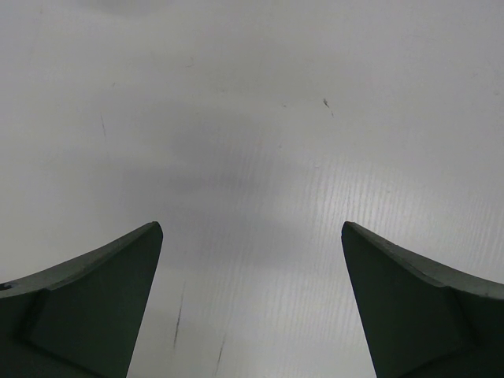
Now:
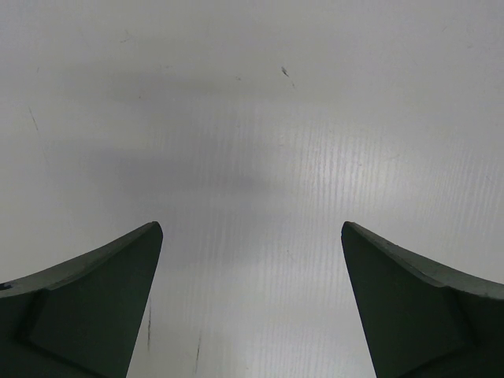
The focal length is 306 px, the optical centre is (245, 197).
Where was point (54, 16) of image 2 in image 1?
[133, 42]
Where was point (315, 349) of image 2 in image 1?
[332, 365]
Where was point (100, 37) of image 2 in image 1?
[169, 61]
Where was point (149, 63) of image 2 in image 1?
[207, 86]
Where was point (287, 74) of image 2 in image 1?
[327, 105]
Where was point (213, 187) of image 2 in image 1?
[251, 199]
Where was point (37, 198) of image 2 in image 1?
[95, 194]
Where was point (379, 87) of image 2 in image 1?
[411, 122]
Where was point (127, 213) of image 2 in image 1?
[172, 215]
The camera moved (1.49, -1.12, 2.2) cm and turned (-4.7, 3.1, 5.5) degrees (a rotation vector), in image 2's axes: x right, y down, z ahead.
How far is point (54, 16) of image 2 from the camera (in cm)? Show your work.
In image 1: (133, 42)
Lens distortion: small
Without the rotation = (133, 42) rotated by (4.7, -3.1, -5.5) degrees = (91, 18)
Disparity in x = 91 - 54 = 37 px
Pixels from centre = 91 - 245 = -154 px
Depth = (focal length · move right - pixels from centre · move ahead) / disparity = (306 · 1.49 - (-154) · 2.2) / 37 = (455.94 - (-338.8)) / 37 = 794.74 / 37 = 21.5 cm
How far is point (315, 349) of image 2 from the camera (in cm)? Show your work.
In image 1: (332, 365)
Lens distortion: small
Without the rotation = (332, 365) rotated by (4.7, -3.1, -5.5) degrees = (325, 324)
Disparity in y = 324 - 349 = -25 px
Pixels from centre = 324 - 197 = 127 px
Depth = (focal length · move down - pixels from centre · move ahead) / disparity = (306 · (-1.12) - 127 · 2.2) / (-25) = (-342.72 - 279.4) / (-25) = -622.12 / (-25) = 24.9 cm
